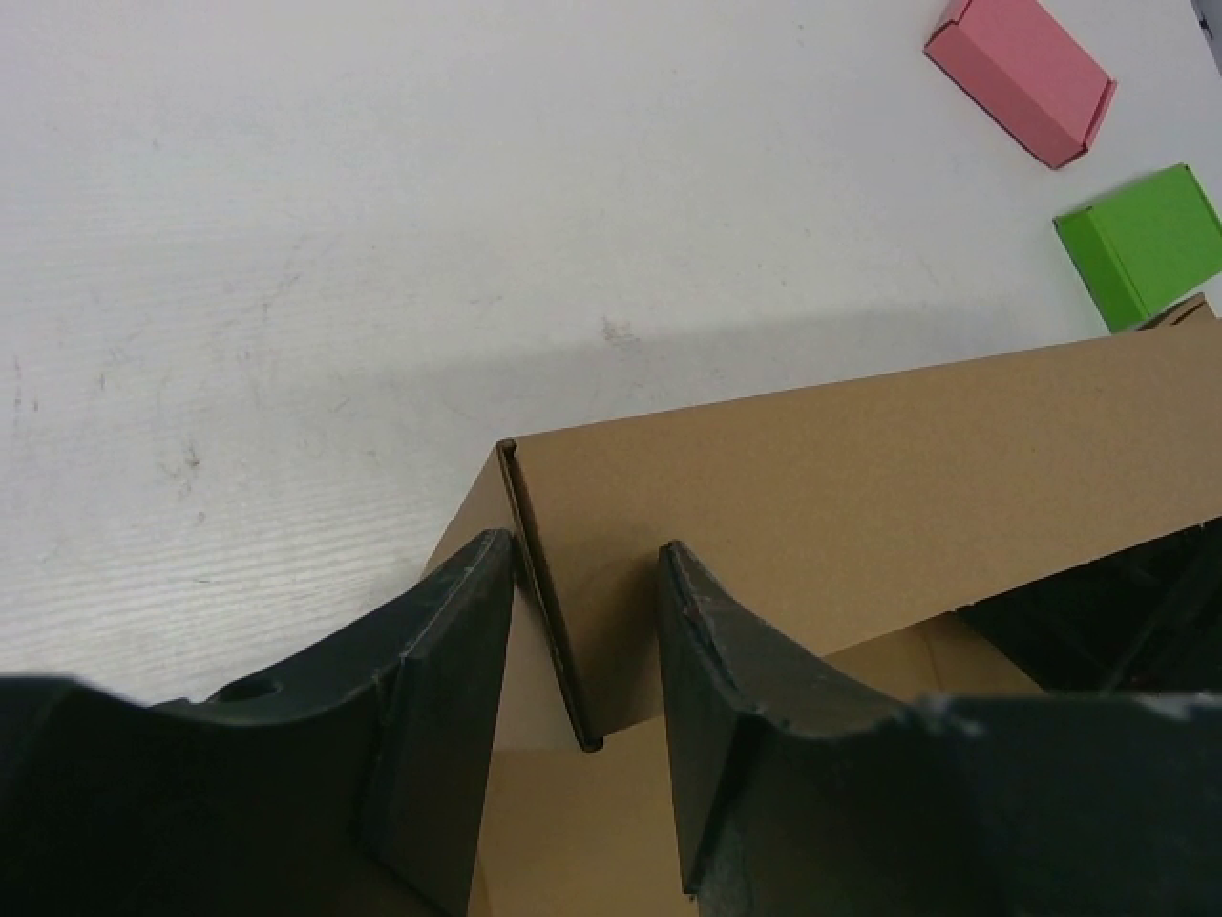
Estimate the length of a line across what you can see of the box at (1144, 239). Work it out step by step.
Actual size ≈ 8.1 cm
Edges: (1119, 189), (1173, 296)
Size in pixels = sqrt((1173 - 1119)^2 + (296 - 189)^2) = 120 px
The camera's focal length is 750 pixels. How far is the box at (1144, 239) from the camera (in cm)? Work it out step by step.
Depth = focal length * actual size / size in pixels = 750 * 8.1 / 120 = 50.6 cm
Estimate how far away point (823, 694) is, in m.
0.07
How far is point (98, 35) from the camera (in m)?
0.31
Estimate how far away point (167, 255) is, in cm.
30.3
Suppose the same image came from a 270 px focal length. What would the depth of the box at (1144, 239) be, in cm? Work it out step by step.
Depth = focal length * actual size / size in pixels = 270 * 8.1 / 120 = 18.2 cm
